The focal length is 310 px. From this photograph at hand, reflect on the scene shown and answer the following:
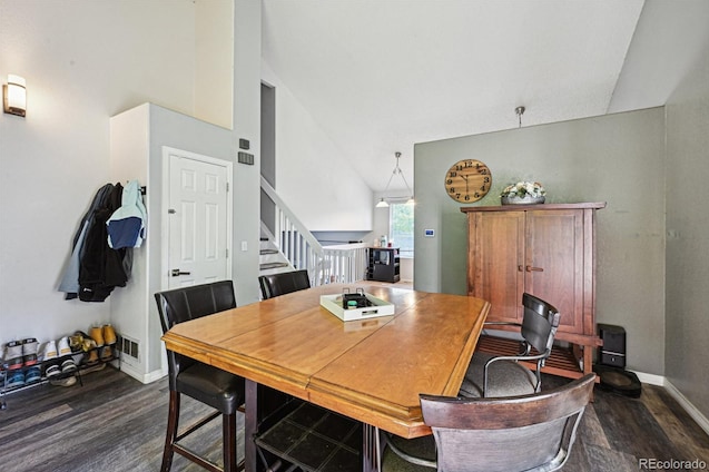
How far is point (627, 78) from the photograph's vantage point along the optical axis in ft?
11.2

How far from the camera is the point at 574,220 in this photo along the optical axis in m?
2.56

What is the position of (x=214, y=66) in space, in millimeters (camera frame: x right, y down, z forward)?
(-1650, -1998, 3592)

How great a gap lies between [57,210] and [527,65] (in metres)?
5.16

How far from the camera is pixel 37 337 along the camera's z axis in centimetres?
268

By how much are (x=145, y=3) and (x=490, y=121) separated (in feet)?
15.2

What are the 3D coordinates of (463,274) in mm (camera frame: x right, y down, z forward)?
(1290, 453, 3605)

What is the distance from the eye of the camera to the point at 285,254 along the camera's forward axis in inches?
183

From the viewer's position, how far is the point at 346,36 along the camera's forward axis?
13.1 ft

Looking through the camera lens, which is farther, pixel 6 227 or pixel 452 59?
pixel 452 59

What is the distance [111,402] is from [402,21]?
15.3 ft

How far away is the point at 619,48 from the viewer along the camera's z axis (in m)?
3.31

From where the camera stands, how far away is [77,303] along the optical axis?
9.52 ft

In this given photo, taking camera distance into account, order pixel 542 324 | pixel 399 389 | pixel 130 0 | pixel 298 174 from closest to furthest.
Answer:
pixel 399 389, pixel 542 324, pixel 130 0, pixel 298 174

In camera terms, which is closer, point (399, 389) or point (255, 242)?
point (399, 389)

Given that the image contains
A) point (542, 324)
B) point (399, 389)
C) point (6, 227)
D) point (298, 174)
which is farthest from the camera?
point (298, 174)

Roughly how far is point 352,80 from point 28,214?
408 cm

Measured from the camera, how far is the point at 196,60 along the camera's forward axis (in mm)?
3751

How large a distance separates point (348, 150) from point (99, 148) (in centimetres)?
451

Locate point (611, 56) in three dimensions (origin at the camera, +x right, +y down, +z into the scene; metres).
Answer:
(2.88, -2.02, 3.41)

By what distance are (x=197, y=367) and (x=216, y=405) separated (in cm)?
30

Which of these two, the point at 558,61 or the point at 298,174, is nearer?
the point at 558,61

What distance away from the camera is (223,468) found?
1486 mm
